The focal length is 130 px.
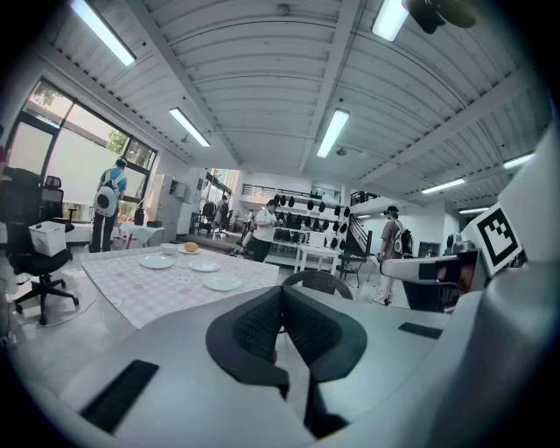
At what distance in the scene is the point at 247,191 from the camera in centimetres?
519.1

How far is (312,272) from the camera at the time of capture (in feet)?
3.85

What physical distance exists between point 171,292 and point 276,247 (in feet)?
14.53

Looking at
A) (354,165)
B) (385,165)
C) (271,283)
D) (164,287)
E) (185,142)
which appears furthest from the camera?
(354,165)

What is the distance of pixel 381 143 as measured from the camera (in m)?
2.02

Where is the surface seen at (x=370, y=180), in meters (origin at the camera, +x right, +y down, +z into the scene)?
(2.712, -1.248, 3.438)

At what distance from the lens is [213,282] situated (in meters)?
0.45

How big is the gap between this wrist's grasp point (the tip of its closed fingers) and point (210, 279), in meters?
0.49

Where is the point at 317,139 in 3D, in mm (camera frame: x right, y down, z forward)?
(729, -1633, 2319)

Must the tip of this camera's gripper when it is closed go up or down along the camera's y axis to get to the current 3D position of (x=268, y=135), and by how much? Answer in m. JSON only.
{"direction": "up", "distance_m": 1.954}

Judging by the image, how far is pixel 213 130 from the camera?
223.3 cm

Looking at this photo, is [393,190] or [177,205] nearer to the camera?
[177,205]

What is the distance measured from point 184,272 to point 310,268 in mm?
3347

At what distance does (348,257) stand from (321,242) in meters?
0.83

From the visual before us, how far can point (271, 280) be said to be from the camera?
61.0cm

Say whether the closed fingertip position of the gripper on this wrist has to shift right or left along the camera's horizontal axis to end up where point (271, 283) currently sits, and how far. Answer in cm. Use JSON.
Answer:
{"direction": "left", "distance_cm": 4.7}

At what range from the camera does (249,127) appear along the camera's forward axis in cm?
236.4

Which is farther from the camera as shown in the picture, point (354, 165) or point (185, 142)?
point (354, 165)

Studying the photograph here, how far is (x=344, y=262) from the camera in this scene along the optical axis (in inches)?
102.92

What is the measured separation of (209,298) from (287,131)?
293.0 cm

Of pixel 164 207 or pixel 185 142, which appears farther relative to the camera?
pixel 164 207

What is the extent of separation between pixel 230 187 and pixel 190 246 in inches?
186.75

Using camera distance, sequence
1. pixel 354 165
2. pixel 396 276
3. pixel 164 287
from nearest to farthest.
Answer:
pixel 396 276, pixel 164 287, pixel 354 165

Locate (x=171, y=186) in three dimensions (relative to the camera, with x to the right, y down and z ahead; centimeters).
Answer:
(-311.8, -102.1, 313.5)

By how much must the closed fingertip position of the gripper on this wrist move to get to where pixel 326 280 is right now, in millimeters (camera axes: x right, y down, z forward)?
(408, 468, 981)

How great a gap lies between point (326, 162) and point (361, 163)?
3.051ft

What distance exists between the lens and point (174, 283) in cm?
36.4
